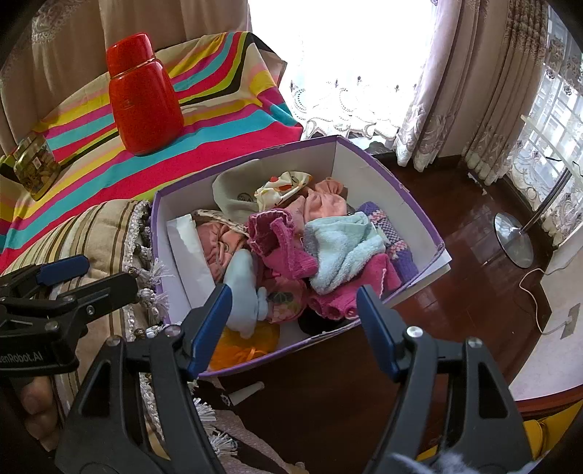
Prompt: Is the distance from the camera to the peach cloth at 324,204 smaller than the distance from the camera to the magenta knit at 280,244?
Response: no

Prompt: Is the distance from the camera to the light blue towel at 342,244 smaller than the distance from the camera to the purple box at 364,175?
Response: yes

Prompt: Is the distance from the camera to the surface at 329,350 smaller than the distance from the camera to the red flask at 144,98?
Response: no

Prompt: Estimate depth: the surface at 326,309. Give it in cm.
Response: 23 centimetres

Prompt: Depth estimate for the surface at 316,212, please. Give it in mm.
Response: 316 millimetres

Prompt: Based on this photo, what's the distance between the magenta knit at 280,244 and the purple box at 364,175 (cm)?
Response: 18 centimetres

